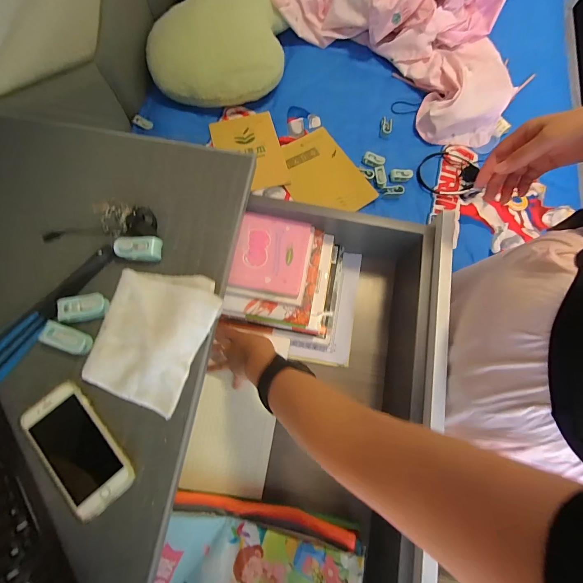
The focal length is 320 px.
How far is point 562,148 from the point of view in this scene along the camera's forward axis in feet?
1.09

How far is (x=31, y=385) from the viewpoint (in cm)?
37.2

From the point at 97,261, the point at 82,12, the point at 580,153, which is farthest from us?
the point at 82,12

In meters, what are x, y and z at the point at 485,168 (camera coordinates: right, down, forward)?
(0.243, -0.154, 0.398)

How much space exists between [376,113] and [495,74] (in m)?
0.34

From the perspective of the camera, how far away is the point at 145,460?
0.36 metres

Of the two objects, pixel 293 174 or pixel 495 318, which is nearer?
pixel 495 318

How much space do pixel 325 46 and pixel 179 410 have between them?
1.04m

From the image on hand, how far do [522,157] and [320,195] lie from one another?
48.6 cm

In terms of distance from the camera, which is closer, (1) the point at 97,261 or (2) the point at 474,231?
(1) the point at 97,261

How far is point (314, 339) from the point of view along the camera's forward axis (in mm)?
542

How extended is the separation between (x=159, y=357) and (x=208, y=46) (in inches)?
31.46

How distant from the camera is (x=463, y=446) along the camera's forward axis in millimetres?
197

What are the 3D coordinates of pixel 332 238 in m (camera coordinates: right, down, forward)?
(0.070, -0.092, 0.552)

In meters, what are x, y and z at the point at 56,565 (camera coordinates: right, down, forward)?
(-0.235, 0.274, 0.318)

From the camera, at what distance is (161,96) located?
2.735ft

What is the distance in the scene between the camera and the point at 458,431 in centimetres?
38.8

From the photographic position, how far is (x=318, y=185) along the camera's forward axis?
802 mm

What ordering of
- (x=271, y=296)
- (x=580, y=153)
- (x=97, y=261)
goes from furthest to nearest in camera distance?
1. (x=271, y=296)
2. (x=97, y=261)
3. (x=580, y=153)

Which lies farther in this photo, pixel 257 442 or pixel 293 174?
pixel 293 174

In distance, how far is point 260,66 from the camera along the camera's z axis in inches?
31.26

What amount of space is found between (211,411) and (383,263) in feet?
1.32

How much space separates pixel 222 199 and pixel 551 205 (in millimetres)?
819
